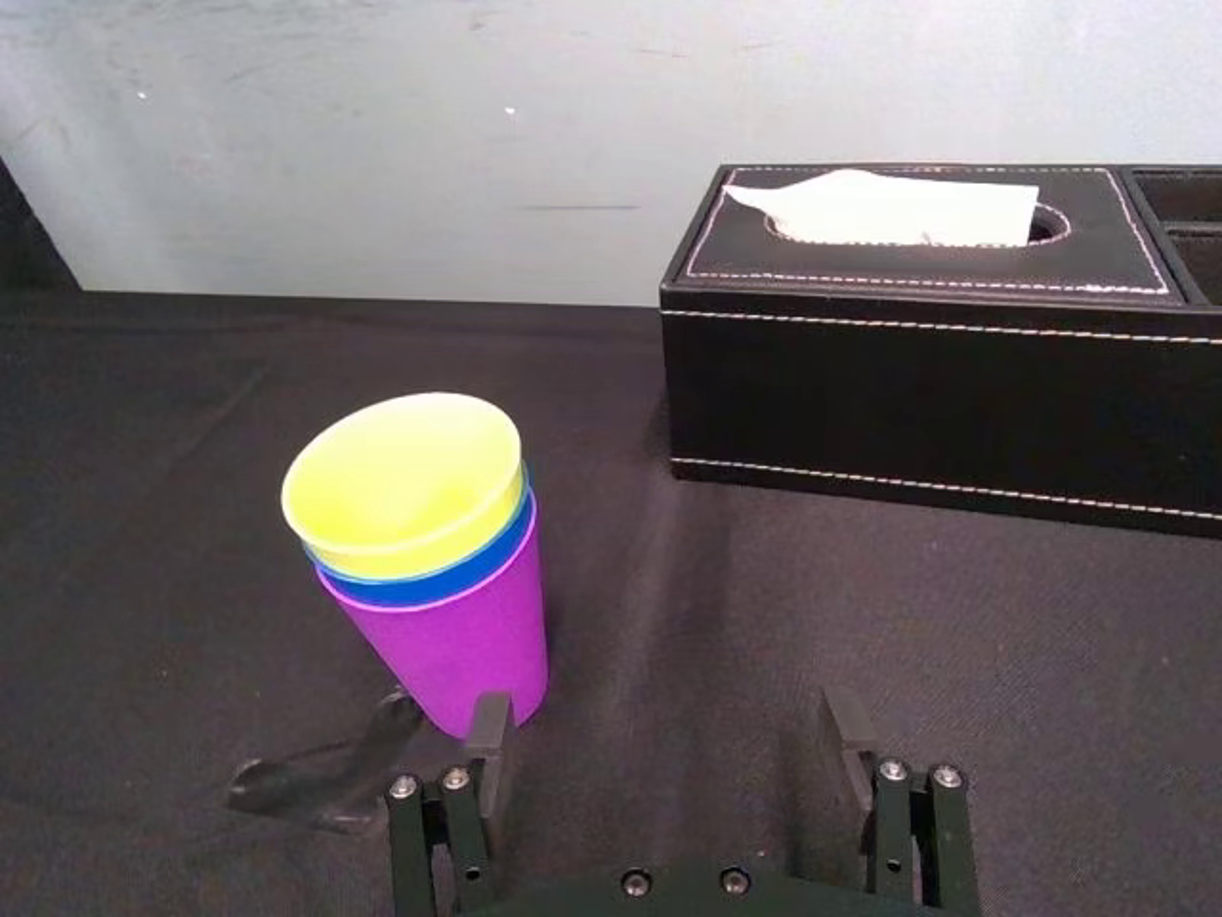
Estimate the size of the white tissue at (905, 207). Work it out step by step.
Real span ≈ 10.7 cm
Endpoints: (745, 205), (1031, 210)
Apparent span = sqrt((1031 - 745)^2 + (210 - 205)^2) = 286 px
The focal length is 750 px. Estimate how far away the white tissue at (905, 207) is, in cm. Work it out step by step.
Depth = focal length * real span / apparent span = 750 * 10.7 / 286 = 28.1 cm
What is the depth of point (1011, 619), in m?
0.264
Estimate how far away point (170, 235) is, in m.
0.864
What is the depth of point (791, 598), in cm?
28.3
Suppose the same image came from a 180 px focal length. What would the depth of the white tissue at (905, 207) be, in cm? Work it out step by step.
Depth = focal length * real span / apparent span = 180 * 10.7 / 286 = 6.7 cm
